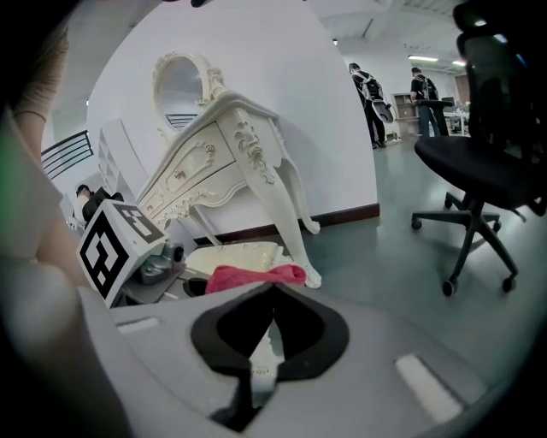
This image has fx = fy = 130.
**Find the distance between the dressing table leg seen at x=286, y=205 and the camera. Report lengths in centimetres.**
about 37 cm

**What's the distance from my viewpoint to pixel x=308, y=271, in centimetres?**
about 54 cm

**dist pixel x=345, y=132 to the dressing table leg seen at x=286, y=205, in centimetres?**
about 55 cm

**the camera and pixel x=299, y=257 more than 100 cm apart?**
nope

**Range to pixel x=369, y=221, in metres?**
about 0.74 m

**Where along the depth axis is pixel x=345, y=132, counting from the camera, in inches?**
about 21 in

